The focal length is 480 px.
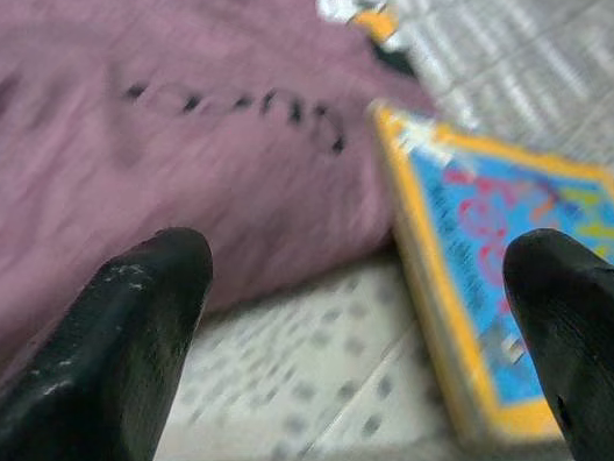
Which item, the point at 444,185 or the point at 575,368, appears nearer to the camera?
the point at 575,368

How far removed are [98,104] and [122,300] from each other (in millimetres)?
121

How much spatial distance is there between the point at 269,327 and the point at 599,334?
0.140 m

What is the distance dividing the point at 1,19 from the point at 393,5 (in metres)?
0.345

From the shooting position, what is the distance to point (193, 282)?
92 mm

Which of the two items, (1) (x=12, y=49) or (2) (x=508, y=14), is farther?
(2) (x=508, y=14)

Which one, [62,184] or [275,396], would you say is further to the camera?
[275,396]

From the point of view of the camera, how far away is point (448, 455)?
0.170 m

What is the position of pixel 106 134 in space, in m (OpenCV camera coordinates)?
(-0.065, -0.031, 0.156)

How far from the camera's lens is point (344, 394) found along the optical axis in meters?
0.179

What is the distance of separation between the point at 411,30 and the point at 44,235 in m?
0.392

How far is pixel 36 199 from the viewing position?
13.6cm

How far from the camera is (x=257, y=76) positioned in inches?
8.99

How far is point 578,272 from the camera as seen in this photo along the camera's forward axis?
75 mm

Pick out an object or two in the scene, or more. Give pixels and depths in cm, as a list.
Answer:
- book (473, 256): 19.9 cm

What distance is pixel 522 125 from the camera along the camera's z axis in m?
0.357

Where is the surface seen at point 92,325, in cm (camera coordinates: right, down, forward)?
(-2.8, 1.2, 6.2)

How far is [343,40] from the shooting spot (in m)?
0.334
